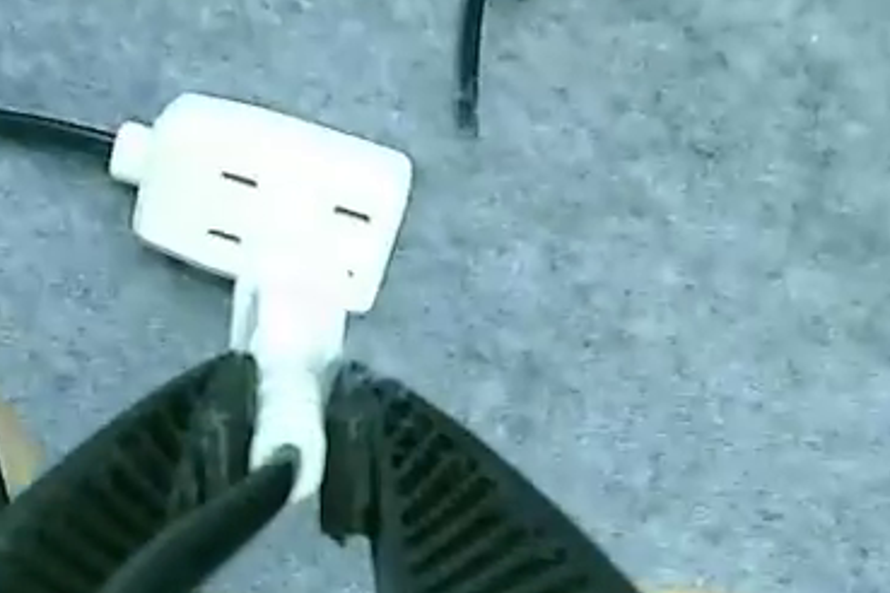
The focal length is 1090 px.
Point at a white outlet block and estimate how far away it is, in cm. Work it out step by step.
Pixel: (266, 186)
Endpoints: (115, 152), (396, 240)
Span in pixels = √((396 - 115)² + (240 - 152)²) = 294 px
Real span ≈ 5.7 cm
Distance from the camera = focal length · real span / span in pixels = 1090 · 5.7 / 294 = 21.1 cm
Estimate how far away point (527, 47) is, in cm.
20.8
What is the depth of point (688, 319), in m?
0.225
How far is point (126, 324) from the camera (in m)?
0.233
